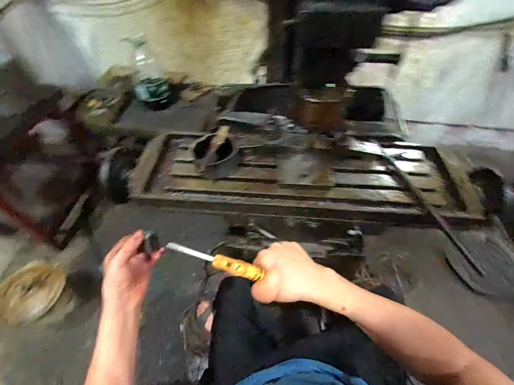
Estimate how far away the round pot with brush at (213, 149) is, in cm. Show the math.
Edges: (207, 134), (225, 177)
Actual span parallel to the image plane ≈ 11.3 cm
Span in pixels = sqrt((225 - 207)^2 + (177 - 134)^2) = 47 px
Focal length ≈ 260 px
Depth = focal length * actual span / span in pixels = 260 * 11.3 / 47 = 62.5 cm
